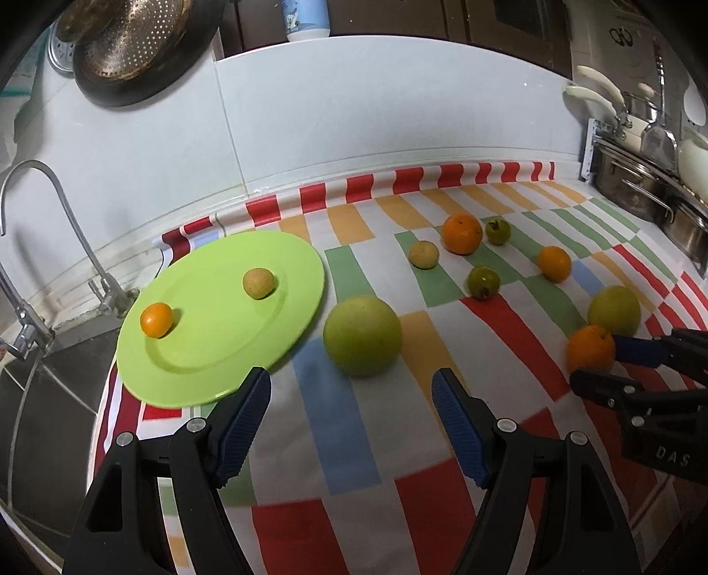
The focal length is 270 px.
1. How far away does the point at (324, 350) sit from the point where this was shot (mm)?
188 mm
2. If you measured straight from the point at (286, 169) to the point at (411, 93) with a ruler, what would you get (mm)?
212 mm
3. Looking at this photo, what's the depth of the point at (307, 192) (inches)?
13.3 in
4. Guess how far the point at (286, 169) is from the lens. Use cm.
33.6 cm
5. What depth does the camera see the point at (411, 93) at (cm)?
29.7 cm
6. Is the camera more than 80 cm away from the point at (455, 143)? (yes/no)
no
